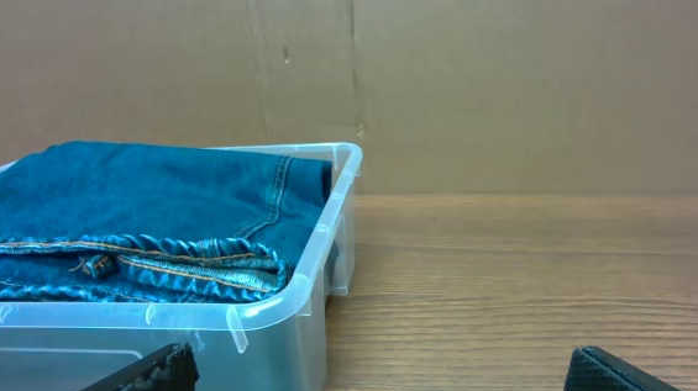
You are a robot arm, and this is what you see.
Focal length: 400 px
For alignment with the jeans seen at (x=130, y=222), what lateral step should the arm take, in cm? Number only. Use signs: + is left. +18.5
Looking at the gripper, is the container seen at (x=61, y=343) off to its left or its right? left
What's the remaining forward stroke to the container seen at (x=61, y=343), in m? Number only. 0.092
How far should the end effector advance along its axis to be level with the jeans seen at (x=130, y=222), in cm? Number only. 19.2
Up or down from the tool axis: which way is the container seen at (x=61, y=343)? down
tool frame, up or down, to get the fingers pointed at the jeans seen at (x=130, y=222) down
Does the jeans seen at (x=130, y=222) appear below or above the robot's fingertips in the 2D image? above
